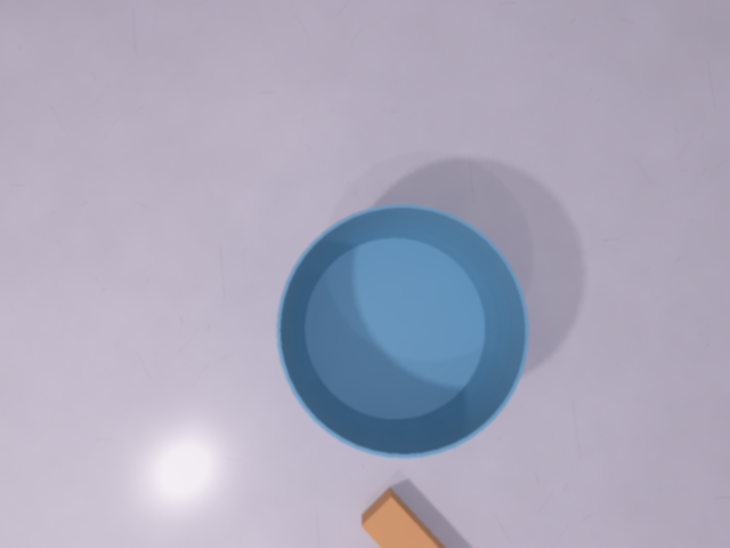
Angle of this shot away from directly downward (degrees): 5
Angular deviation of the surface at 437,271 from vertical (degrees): 90
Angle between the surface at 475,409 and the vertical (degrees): 3
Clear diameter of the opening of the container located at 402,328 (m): 0.129
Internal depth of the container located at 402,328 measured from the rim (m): 0.068
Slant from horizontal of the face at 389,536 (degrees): 0
